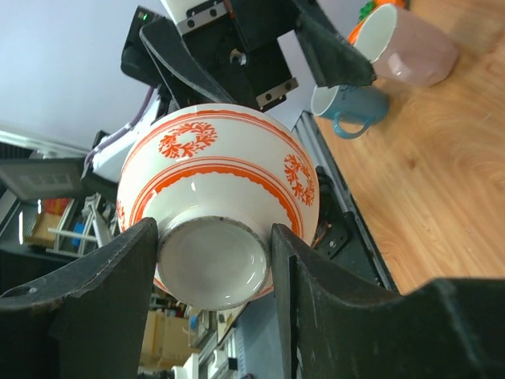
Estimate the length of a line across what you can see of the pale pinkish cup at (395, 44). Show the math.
True size ≈ 12.9 cm
Edge pixels: (362, 25), (447, 75)
Size in pixels = sqrt((447 - 362)^2 + (75 - 25)^2) = 99 px
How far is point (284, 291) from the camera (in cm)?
11.2
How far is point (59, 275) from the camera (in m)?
0.09
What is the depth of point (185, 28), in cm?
26.2
